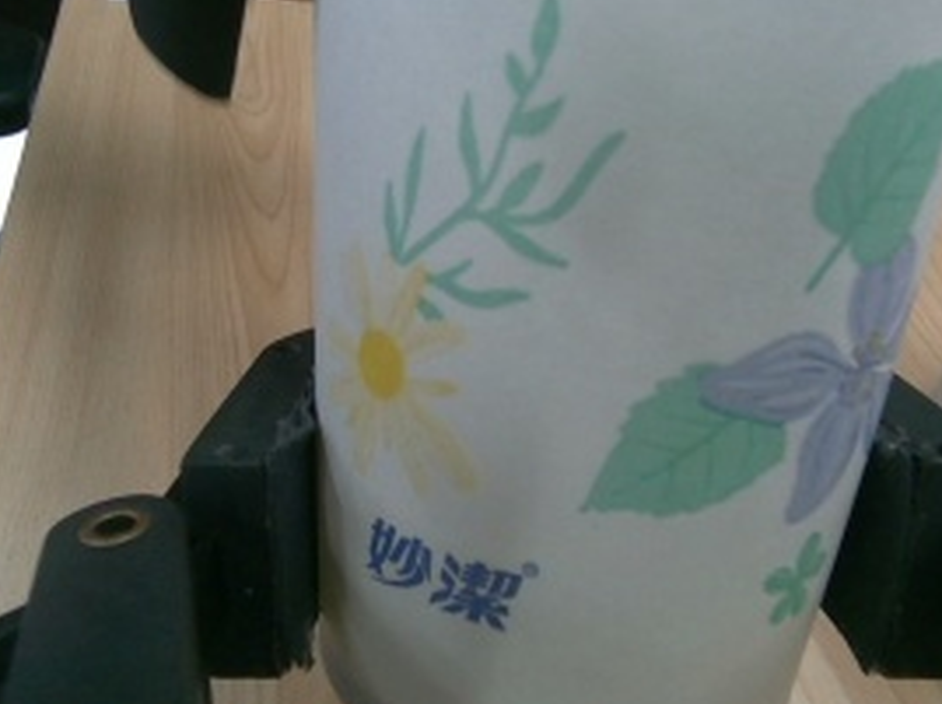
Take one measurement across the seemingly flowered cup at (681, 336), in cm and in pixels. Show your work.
True span ≈ 5.1 cm
Edges: (320, 336), (898, 336)
Span in the image = 898 − 320 = 578 px
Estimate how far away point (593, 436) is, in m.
0.06
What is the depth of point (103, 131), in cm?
33.1
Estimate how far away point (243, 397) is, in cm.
8.3
